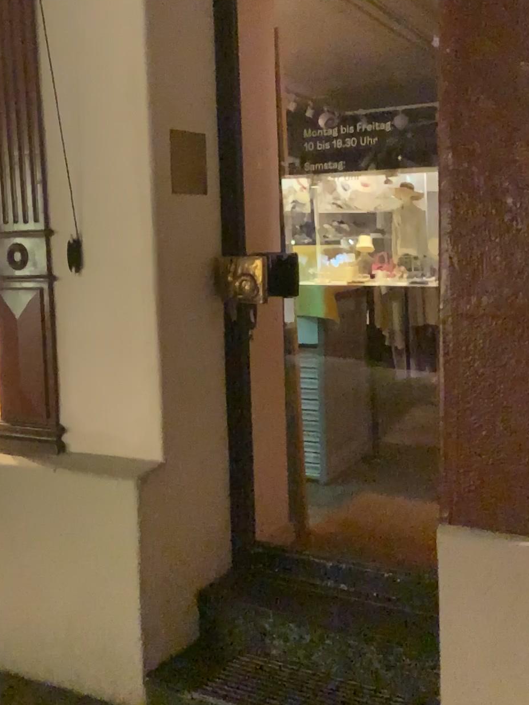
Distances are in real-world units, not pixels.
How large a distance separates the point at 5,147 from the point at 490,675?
2.16 meters

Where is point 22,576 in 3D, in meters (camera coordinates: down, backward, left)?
(0.72, -3.03, 0.79)

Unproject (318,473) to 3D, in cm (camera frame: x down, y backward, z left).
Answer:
(55, -430, -25)

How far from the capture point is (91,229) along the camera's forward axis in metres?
2.88

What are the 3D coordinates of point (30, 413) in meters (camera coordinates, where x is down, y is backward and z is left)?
(0.21, -3.11, 0.79)

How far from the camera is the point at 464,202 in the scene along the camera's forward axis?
85.2 inches

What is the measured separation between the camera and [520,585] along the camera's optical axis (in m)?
2.16

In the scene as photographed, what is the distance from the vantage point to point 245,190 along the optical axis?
314 cm

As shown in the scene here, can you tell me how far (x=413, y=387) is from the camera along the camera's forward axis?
5001 millimetres

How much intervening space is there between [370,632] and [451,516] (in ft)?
2.32

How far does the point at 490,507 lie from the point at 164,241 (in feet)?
4.15

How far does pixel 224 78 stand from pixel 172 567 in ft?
5.26

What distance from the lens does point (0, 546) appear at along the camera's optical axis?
3.07 meters

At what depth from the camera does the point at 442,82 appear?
216cm

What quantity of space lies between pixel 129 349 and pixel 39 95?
0.89 meters

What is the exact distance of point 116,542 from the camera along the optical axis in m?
2.81

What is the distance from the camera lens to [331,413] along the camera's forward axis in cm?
480

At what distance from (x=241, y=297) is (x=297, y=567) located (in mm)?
921
